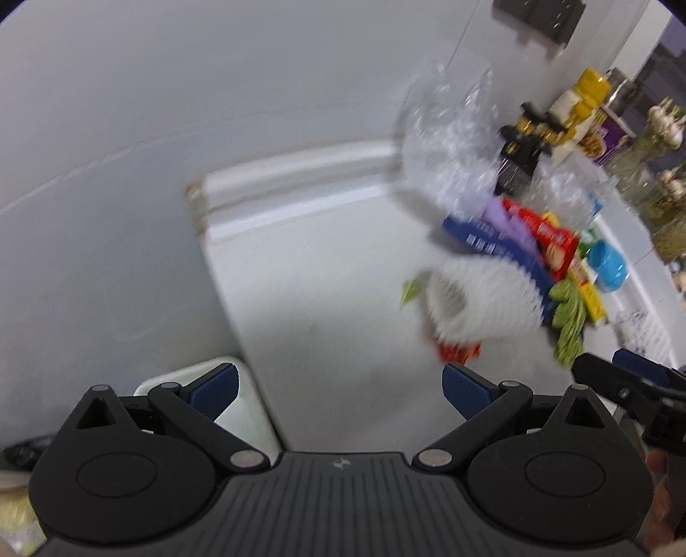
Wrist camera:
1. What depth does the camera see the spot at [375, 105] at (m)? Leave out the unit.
0.313
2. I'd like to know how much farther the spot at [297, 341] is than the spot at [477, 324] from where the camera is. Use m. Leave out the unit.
0.033
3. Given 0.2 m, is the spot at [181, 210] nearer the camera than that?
no
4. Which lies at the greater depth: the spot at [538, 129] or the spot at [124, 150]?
spot at [538, 129]
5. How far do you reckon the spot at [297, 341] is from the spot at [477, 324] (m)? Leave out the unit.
0.139
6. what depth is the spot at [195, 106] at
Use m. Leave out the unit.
0.223
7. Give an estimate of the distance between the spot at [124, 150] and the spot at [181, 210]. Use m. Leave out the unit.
0.101
